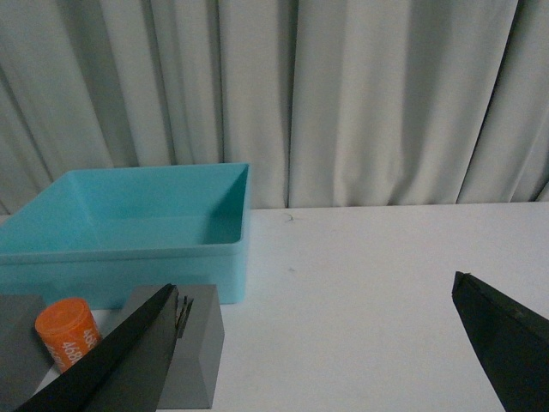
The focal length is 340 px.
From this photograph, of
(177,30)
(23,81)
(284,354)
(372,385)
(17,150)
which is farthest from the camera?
(17,150)

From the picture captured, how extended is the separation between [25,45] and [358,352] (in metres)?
0.605

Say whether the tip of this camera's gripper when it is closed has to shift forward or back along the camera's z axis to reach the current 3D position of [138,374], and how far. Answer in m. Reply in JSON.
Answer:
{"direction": "back", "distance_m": 0.024}

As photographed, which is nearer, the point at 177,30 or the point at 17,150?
the point at 177,30

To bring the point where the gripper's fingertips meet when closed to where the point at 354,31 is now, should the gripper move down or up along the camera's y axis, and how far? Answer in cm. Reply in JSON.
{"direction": "up", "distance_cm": 26.7}

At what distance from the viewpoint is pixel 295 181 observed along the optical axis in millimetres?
610

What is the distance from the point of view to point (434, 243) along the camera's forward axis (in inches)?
21.32

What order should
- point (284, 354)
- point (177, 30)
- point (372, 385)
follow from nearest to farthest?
point (372, 385) → point (284, 354) → point (177, 30)

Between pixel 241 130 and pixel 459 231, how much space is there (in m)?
0.398

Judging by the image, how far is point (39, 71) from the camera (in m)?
0.501

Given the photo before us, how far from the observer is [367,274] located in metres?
0.486

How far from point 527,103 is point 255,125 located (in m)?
0.418

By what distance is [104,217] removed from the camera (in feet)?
2.028

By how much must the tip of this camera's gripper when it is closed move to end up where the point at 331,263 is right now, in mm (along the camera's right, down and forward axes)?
(76, 56, 407)

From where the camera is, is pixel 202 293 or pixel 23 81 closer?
pixel 202 293

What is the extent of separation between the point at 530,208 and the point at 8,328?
0.788 metres

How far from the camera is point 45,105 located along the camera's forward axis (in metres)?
0.527

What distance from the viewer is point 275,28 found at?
478 mm

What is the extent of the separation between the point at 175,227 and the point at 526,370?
568 millimetres

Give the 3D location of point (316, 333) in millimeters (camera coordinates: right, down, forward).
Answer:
(48, 145, 401)

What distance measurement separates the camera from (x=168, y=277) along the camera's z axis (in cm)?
41.0

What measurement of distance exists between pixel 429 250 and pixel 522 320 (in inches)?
19.21

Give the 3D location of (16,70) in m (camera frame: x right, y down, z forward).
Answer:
(-0.382, -0.206, 0.501)

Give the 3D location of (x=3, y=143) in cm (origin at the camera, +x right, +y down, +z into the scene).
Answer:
(-46.1, -11.3, 57.3)

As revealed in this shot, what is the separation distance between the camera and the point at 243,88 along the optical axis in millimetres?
514

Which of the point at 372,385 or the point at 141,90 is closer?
the point at 372,385

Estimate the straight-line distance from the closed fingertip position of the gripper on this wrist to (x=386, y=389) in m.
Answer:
0.305
